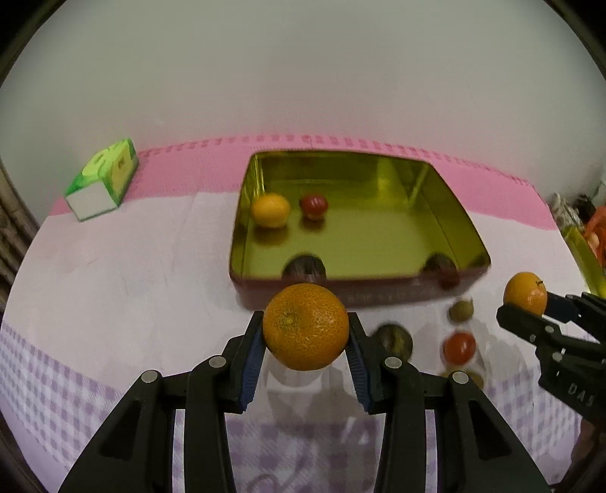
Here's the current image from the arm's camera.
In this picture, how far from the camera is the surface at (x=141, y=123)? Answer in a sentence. That's 31.4 cm.
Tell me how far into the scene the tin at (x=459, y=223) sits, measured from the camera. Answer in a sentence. The tin at (x=459, y=223) sits about 22.0 cm away.
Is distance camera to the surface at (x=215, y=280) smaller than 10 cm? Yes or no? No.
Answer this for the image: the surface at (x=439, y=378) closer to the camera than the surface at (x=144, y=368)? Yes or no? Yes.
